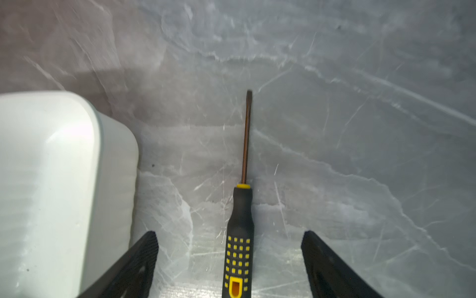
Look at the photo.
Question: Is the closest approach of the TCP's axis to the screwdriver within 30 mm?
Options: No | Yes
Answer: No

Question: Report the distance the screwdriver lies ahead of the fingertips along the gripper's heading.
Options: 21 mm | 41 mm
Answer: 41 mm

